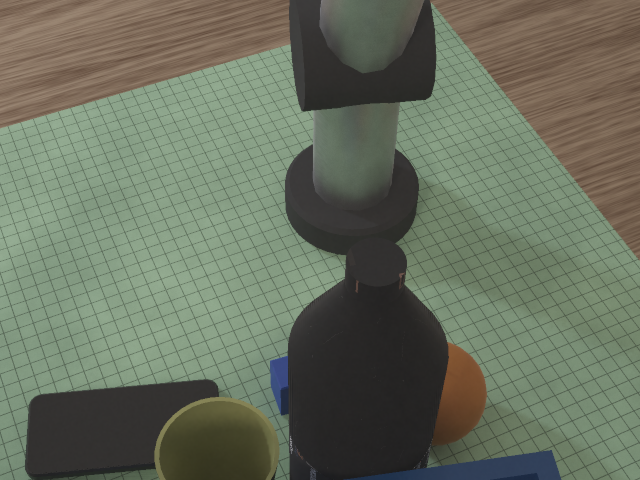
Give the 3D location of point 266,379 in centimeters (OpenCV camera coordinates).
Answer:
(-4.2, 11.0, 83.0)

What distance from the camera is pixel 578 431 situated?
2.644 feet

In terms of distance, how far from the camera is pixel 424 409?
1.842 ft

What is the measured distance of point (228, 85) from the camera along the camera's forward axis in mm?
1038

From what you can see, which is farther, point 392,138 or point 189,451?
point 392,138

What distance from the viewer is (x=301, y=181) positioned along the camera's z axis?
0.914 metres

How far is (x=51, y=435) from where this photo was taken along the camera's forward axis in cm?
78.8

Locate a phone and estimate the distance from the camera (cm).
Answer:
[103, 427], 79.3 cm

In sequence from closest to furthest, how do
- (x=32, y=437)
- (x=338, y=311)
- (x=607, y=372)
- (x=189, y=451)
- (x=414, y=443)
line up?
(x=338, y=311)
(x=414, y=443)
(x=189, y=451)
(x=32, y=437)
(x=607, y=372)

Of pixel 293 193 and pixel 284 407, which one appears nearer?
pixel 284 407

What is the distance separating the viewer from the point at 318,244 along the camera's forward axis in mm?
904

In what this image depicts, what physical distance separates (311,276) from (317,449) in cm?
31.3

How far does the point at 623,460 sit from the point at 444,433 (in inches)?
5.75

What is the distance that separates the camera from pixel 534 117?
6.738ft

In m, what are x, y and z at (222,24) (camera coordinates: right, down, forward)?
(-0.205, -0.453, 2.212)

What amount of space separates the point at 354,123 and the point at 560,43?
1491 millimetres

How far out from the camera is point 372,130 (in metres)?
0.822

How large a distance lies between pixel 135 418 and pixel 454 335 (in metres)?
0.263
